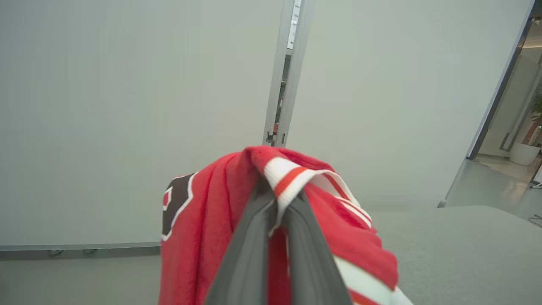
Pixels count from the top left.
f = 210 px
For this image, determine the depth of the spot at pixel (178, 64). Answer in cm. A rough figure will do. It's roughly 54 centimeters from the lens.
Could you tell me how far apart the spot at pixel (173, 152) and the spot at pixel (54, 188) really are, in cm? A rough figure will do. Around 35 centimeters, point to point.
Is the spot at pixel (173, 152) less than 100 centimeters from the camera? yes
